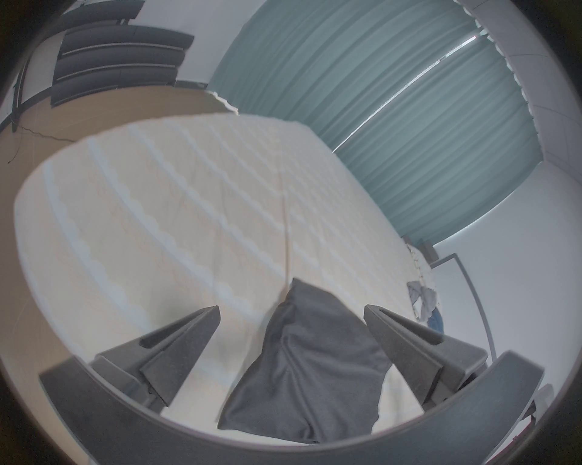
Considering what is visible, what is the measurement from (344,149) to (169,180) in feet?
5.104

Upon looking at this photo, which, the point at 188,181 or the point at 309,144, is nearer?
the point at 188,181

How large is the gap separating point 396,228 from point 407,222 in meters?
0.150

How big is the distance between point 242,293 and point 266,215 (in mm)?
140

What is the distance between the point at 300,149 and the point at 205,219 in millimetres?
566

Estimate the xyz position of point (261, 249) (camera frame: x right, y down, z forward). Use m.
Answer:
(-0.042, 0.025, 0.227)

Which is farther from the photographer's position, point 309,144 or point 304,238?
point 309,144

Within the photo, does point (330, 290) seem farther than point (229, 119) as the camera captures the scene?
No

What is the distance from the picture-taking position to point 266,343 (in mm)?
151

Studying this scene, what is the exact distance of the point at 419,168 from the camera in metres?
1.198

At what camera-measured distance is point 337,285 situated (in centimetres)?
31.2

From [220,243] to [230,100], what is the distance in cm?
202.2

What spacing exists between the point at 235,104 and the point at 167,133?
1790 millimetres

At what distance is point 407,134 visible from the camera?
1.076 meters

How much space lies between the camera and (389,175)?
4.417 ft

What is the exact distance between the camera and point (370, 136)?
3.973 feet

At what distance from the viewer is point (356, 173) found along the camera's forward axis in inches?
56.90

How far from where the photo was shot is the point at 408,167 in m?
1.237

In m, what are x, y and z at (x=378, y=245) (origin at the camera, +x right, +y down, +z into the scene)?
(0.402, 0.061, 0.653)

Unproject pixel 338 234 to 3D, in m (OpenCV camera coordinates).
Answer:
(0.137, 0.005, 0.430)

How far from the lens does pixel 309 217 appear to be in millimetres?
368

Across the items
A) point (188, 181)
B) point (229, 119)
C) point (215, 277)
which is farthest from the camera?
point (229, 119)

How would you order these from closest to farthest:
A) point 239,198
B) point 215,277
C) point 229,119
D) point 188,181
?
point 215,277
point 188,181
point 239,198
point 229,119
